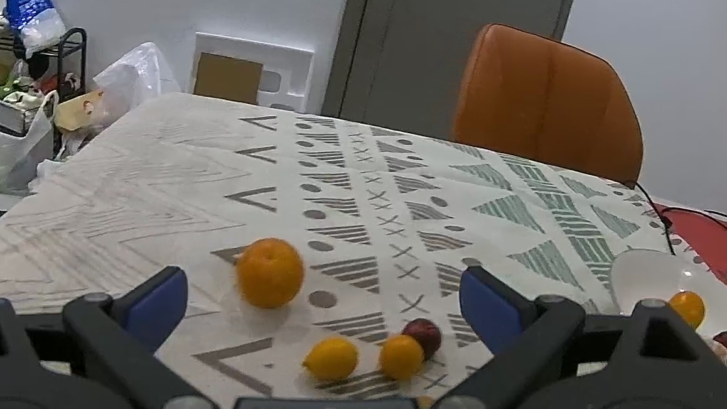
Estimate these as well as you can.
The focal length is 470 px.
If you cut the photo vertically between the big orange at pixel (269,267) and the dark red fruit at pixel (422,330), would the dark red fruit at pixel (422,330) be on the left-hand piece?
no
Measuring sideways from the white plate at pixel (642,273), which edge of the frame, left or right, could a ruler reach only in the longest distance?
left
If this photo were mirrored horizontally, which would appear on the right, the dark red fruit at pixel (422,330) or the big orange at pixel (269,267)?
the big orange
